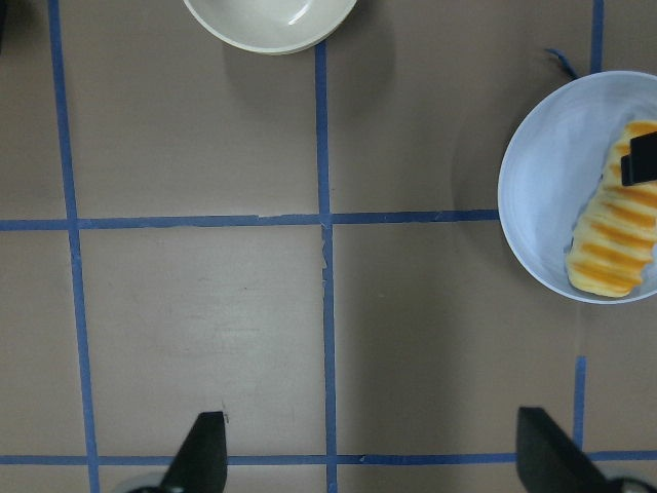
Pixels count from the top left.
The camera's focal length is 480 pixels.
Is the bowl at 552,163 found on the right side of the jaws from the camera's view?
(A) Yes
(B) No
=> (A) Yes
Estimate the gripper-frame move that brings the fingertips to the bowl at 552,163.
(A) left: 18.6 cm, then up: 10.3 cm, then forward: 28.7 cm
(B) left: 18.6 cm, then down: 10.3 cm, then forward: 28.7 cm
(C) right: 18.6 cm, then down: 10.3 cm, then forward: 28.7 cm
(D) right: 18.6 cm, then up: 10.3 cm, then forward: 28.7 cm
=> (D) right: 18.6 cm, then up: 10.3 cm, then forward: 28.7 cm
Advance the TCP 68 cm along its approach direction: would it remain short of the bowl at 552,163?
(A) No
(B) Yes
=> (A) No
